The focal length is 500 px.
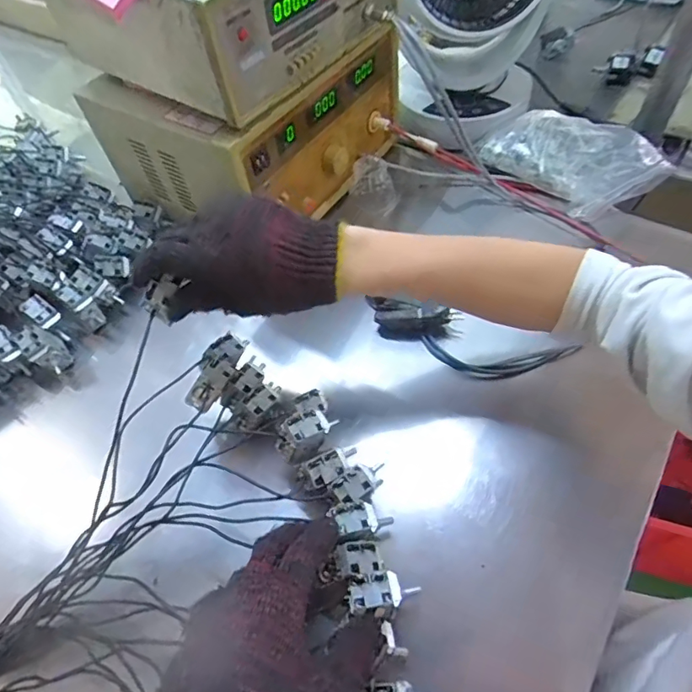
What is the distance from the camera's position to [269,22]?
1.453 ft

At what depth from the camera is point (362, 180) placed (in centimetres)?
66.1

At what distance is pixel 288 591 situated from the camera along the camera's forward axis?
0.306 meters

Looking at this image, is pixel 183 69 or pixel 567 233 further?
pixel 567 233

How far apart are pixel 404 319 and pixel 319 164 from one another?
232 millimetres

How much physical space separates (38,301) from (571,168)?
666 mm

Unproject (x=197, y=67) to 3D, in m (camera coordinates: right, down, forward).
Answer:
(-0.132, -0.248, 0.441)

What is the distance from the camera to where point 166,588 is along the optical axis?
42.0 cm

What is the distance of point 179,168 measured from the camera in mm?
558

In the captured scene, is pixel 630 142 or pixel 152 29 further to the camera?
pixel 630 142

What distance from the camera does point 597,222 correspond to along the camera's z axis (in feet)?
2.021

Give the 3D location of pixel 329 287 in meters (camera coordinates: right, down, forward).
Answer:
(-0.013, -0.046, 0.392)

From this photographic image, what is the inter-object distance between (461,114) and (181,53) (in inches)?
15.93

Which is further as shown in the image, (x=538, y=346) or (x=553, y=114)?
(x=553, y=114)

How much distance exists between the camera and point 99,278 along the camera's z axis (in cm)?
58.0

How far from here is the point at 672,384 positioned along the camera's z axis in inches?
12.41

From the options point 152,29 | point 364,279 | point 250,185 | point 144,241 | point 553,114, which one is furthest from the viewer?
point 553,114

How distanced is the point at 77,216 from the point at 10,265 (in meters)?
0.102

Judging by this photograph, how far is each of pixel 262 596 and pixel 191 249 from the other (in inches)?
9.62

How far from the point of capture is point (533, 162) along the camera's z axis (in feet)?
2.138

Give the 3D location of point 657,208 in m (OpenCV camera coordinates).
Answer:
(0.491, -0.217, 0.776)

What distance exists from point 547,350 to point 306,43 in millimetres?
389

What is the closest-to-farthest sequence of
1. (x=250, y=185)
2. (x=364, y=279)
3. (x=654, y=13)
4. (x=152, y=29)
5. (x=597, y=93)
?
(x=364, y=279), (x=152, y=29), (x=250, y=185), (x=597, y=93), (x=654, y=13)
